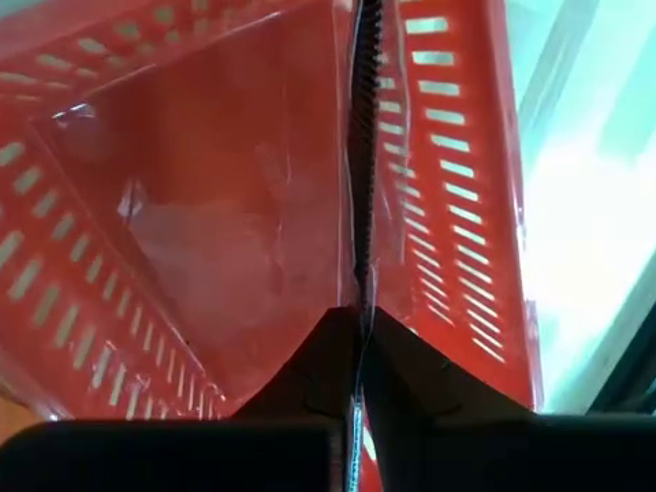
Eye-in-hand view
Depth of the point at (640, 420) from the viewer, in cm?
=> 3.6 centimeters, roughly.
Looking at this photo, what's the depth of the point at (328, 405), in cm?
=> That's 6.0 centimeters.
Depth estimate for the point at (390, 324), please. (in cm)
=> It's about 9.2 centimeters away.
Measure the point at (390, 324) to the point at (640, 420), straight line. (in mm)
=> roughly 57 millimeters
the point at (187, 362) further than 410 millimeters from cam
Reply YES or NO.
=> NO
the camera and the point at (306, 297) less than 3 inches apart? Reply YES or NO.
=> NO
